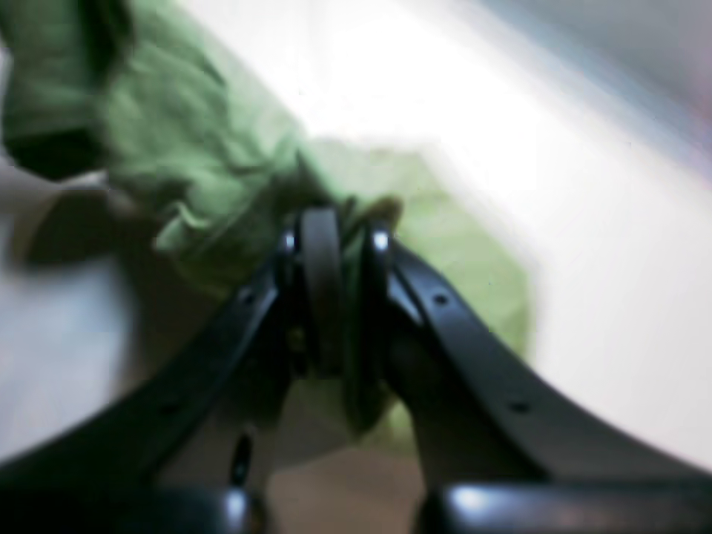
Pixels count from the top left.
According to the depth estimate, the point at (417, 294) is 0.082 meters from the camera.
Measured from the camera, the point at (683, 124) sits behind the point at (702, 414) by 0.195 meters.
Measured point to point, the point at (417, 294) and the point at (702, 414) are 0.347 meters apart.
